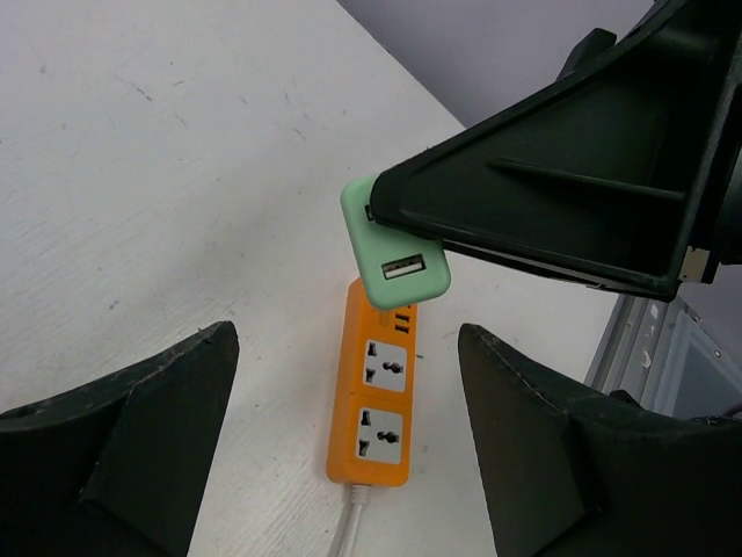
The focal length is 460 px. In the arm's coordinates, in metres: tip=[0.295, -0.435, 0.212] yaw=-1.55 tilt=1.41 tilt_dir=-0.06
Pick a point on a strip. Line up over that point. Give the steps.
Strip: pixel (373, 396)
Going straight down, the gripper lands at: (346, 334)
Error right in the picture ≈ 0.089 m
Error up in the picture ≈ 0.027 m (measured parallel to the ground, though from here the point appears below the landing spot)
Picture right, in the arm's axes = (cos(yaw), sin(yaw)) = (cos(-1.55), sin(-1.55)) = (0.021, -1.000)
Picture up, in the arm's axes = (-sin(yaw), cos(yaw)) = (1.000, 0.021)
Move = error right * picture right + error up * picture up = 0.089 * (0.021, -1.000) + 0.027 * (1.000, 0.021) = (0.029, -0.088) m
Target = tip + move = (0.295, -0.435) + (0.029, -0.088) = (0.324, -0.523) m
Distance to move = sqrt(0.029^2 + (-0.088)^2) = 0.093 m
Lined up before the move (within 0.02 m)? 0.093 >= 0.02, so no
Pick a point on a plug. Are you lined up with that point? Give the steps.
Plug: pixel (397, 248)
Going straight down, the gripper lands at: (346, 334)
Error right in the picture ≈ 0.001 m
Error up in the picture ≈ 0.014 m
Picture right, in the arm's axes = (cos(yaw), sin(yaw)) = (cos(-1.55), sin(-1.55)) = (0.021, -1.000)
Picture up, in the arm's axes = (-sin(yaw), cos(yaw)) = (1.000, 0.021)
Move = error right * picture right + error up * picture up = 0.001 * (0.021, -1.000) + 0.014 * (1.000, 0.021) = (0.014, -0.001) m
Target = tip + move = (0.295, -0.435) + (0.014, -0.001) = (0.309, -0.436) m
Distance to move = sqrt(0.014^2 + (-0.001)^2) = 0.014 m
Lined up (within 0.02 m)? 0.014 < 0.02, so yes
